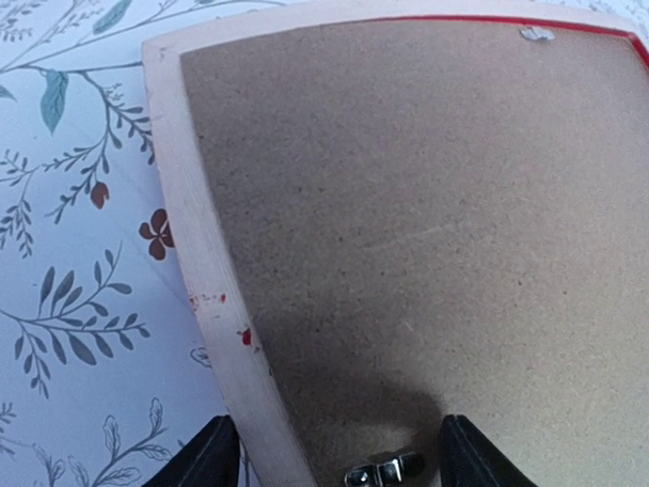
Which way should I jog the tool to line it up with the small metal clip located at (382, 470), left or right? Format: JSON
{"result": "right"}
